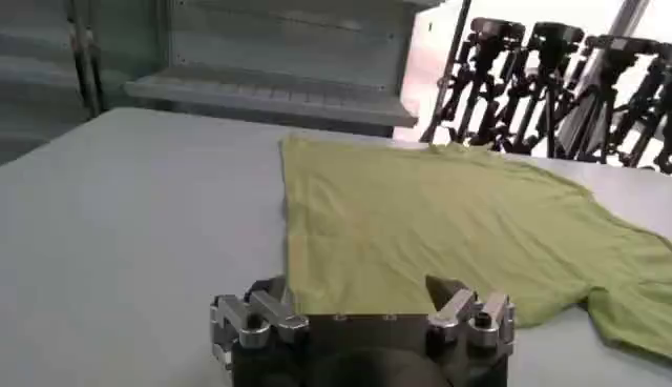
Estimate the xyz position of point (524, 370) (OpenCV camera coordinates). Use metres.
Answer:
(0.141, 0.129, 0.258)

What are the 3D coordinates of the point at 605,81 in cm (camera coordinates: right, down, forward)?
(102.2, -44.3, 130.8)

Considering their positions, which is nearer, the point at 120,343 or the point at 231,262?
the point at 120,343

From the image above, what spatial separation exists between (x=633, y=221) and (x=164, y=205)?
658mm

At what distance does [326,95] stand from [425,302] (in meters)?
1.003

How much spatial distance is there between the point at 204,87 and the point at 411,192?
2.793 feet

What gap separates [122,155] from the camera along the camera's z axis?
0.463m

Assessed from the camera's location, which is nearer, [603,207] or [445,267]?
[445,267]

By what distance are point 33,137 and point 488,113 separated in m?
1.701

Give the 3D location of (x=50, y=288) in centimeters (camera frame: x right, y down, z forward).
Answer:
(-21.4, 6.8, 25.7)

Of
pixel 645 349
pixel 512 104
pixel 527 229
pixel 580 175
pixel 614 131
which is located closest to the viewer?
pixel 645 349

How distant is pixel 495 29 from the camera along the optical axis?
111.8 centimetres

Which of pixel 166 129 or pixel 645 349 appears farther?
pixel 166 129

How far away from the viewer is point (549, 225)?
471 millimetres

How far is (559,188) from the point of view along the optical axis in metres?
0.592

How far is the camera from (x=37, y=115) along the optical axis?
129.2 centimetres

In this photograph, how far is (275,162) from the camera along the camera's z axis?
517mm

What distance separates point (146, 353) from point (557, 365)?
299 mm

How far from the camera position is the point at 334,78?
1.382 meters

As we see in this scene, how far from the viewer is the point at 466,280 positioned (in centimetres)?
33.9

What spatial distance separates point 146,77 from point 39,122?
0.582m

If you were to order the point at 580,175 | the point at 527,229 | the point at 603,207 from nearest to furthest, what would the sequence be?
the point at 527,229 → the point at 603,207 → the point at 580,175

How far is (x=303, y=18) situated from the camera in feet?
4.166
